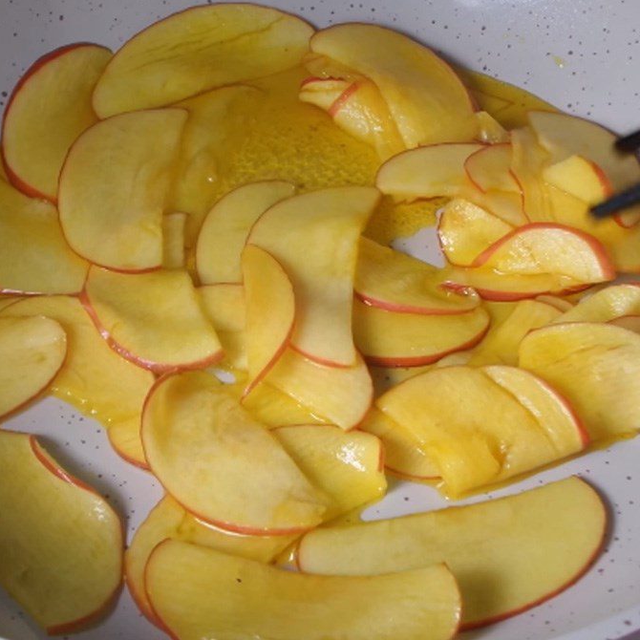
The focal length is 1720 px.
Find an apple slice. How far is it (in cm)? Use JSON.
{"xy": [478, 545], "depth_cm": 36.8}
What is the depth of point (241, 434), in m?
0.38
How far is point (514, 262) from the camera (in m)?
0.42
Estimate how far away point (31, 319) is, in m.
0.40
